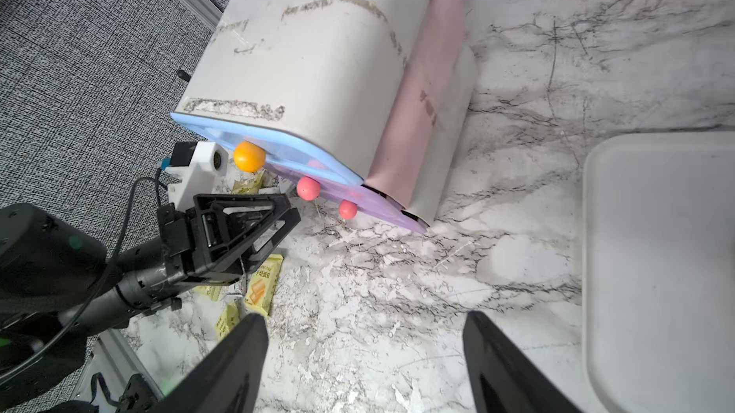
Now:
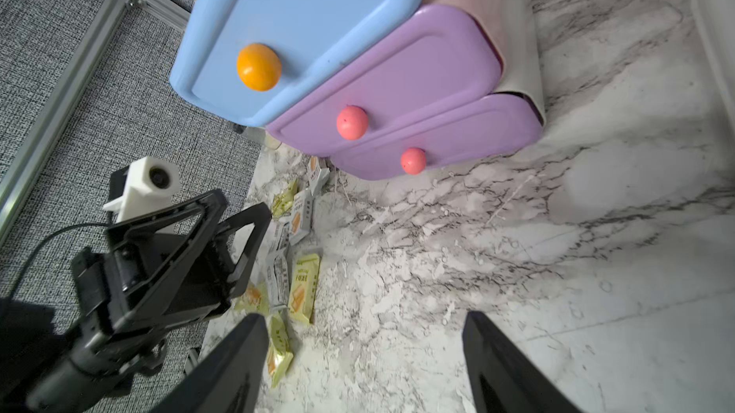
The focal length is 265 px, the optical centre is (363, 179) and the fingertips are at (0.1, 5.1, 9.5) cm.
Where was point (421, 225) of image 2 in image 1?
[383, 254]
